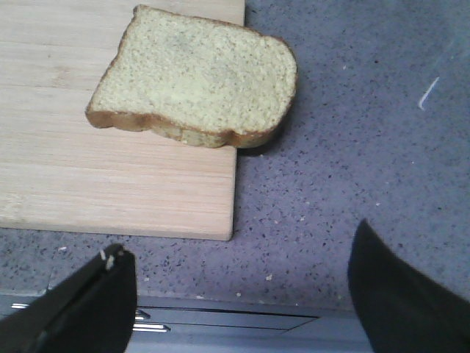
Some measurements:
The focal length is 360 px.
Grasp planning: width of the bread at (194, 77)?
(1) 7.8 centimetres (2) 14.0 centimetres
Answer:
2
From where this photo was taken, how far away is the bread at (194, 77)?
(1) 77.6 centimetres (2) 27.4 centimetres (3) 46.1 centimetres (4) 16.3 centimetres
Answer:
2
